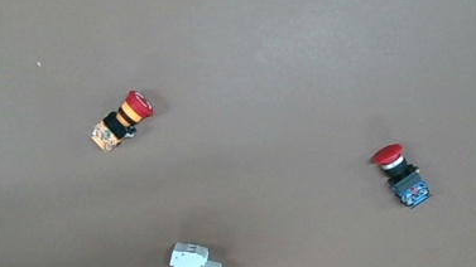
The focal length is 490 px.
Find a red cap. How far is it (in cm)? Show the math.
Position in the image: (390, 154)
Endpoints: (371, 160), (401, 150)
Span in the image = √((401 − 371)² + (160 − 150)²) = 32 px
Physical span ≈ 3.8 cm
Depth = focal length × physical span / span in the image = 490 × 3.8 / 32 = 58.2 cm
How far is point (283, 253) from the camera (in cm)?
64.8
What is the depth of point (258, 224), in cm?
64.2
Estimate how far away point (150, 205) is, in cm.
63.7
